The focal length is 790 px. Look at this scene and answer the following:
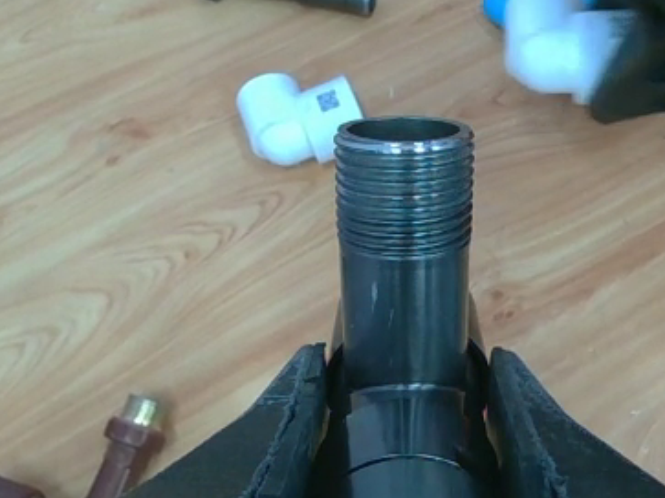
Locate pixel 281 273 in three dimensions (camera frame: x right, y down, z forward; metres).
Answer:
(-0.025, 0.013, 0.404)

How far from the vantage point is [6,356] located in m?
0.413

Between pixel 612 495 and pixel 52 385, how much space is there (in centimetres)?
36.5

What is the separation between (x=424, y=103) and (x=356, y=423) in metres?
0.338

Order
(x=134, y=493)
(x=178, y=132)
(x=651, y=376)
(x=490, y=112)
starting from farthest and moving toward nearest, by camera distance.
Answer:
(x=178, y=132) → (x=490, y=112) → (x=651, y=376) → (x=134, y=493)

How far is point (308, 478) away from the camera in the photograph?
0.325 ft

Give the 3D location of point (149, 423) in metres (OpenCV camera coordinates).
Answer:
(-0.081, 0.079, 0.364)

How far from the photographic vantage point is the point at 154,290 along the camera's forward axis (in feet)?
1.354

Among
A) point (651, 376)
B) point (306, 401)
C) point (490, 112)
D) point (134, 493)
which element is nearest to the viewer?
point (134, 493)

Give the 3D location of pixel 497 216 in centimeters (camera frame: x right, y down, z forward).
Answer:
(8.4, -1.6, 39.5)

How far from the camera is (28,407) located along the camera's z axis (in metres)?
0.400

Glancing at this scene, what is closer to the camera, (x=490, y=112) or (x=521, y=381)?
(x=521, y=381)

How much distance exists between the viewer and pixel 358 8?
1.449 feet

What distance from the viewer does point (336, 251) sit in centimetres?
40.3

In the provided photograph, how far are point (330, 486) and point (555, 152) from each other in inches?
13.14

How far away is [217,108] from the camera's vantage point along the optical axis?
448mm

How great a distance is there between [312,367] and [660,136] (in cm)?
32.8

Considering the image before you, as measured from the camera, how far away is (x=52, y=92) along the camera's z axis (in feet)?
1.545

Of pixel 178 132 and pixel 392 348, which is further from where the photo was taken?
pixel 178 132

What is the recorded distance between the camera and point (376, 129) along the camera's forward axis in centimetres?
11.3

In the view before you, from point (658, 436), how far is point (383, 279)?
0.282 metres

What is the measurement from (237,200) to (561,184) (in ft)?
0.553

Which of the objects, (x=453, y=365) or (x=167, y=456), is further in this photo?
(x=167, y=456)
